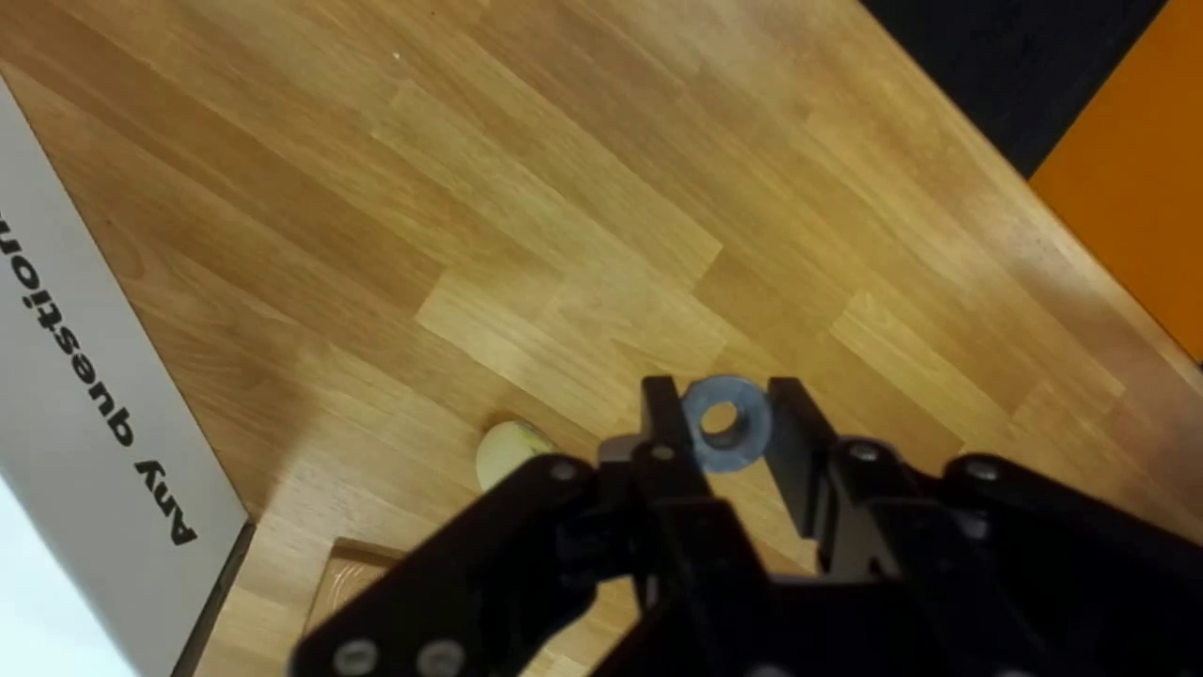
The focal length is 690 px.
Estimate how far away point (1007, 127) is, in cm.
120.9
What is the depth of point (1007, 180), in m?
0.349
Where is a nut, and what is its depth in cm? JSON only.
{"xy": [757, 425], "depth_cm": 16.7}
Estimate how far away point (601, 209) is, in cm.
30.6
